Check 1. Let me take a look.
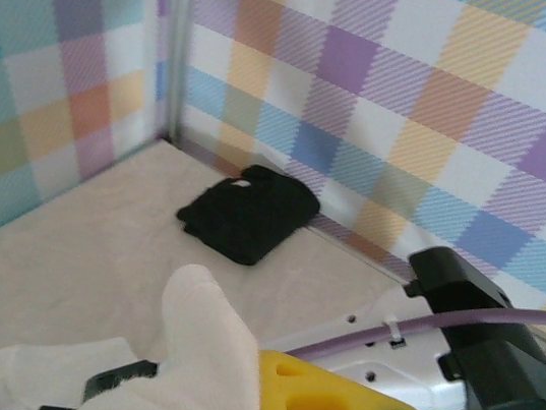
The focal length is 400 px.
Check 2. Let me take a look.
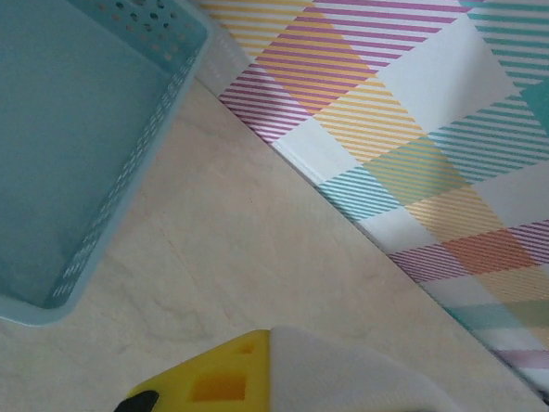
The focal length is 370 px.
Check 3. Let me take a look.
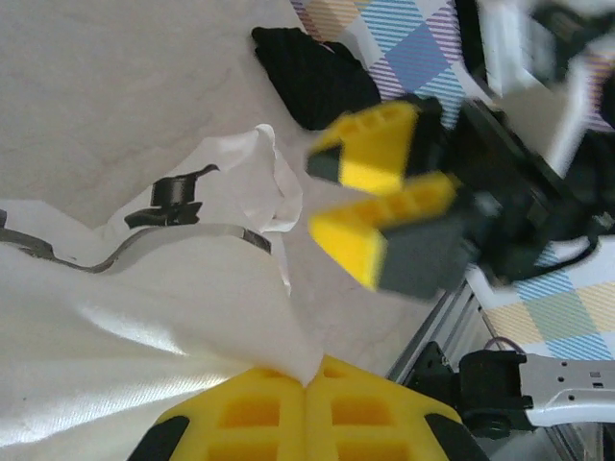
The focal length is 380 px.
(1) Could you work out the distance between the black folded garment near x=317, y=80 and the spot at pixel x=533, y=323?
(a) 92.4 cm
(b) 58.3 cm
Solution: b
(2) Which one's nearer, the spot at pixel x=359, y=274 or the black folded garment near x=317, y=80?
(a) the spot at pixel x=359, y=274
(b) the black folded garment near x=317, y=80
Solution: a
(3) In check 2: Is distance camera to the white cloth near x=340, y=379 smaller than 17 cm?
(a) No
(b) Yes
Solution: b
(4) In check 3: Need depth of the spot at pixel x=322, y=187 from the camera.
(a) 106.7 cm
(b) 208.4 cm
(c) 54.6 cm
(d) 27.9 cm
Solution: c
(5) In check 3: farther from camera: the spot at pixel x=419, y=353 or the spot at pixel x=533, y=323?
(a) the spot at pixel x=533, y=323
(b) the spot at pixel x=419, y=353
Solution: a
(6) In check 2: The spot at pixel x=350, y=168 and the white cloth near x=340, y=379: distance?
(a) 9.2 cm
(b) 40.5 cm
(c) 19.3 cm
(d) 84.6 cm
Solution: b
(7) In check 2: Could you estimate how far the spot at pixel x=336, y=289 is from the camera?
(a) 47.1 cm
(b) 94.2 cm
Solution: a
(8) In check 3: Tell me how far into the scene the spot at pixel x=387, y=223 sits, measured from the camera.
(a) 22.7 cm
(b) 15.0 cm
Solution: b
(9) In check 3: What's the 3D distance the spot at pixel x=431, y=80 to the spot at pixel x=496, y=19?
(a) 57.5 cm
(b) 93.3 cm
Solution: a
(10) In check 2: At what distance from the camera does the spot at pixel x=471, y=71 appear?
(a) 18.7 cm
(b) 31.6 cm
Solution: b
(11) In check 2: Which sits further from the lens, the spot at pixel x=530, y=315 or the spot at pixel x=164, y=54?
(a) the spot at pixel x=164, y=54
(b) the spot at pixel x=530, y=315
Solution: b
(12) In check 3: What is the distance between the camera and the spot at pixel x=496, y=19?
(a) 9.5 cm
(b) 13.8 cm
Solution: b
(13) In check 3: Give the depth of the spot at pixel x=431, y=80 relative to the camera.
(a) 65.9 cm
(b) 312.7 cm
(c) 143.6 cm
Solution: a
